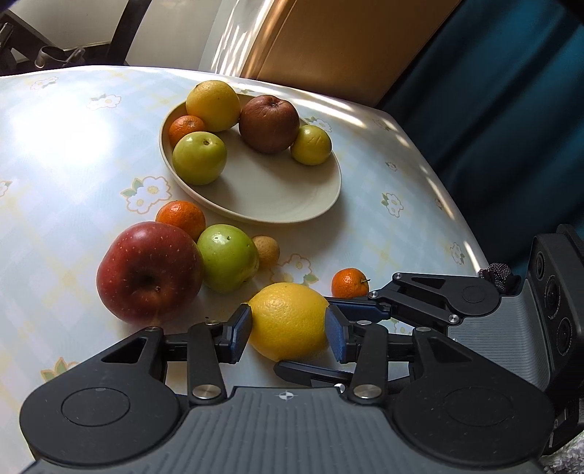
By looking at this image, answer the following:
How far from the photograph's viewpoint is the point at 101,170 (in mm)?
202

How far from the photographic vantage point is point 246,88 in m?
0.367

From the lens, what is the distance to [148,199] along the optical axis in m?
0.211

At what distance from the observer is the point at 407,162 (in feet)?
1.522

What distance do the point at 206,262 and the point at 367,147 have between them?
0.352 m

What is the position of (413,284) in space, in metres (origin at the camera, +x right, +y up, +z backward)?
(0.093, -0.028, -0.187)

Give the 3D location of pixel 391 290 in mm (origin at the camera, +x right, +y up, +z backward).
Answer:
(77, -32, -192)

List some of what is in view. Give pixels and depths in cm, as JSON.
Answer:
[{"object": "red apple", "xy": [149, 269], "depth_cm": 13.3}, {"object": "beige plate", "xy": [277, 197], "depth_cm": 26.9}, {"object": "yellow citrus fruit", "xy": [288, 321], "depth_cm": 14.9}, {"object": "green apple", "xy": [228, 257], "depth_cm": 17.5}, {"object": "mandarin", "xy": [350, 282], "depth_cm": 22.5}, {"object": "small tan fruit", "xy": [268, 250], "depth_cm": 21.2}]

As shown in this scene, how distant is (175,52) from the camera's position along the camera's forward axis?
77.5cm

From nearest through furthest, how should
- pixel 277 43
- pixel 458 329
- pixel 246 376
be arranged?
pixel 458 329, pixel 246 376, pixel 277 43

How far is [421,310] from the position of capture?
0.165 metres

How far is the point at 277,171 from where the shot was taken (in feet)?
0.942

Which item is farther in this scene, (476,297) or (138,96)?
(138,96)

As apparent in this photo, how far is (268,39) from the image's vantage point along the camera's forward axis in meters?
0.367

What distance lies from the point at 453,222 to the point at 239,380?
17.59 inches

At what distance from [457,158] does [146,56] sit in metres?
1.076

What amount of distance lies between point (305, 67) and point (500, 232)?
0.534m

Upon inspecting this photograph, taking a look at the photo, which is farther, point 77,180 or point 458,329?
point 77,180
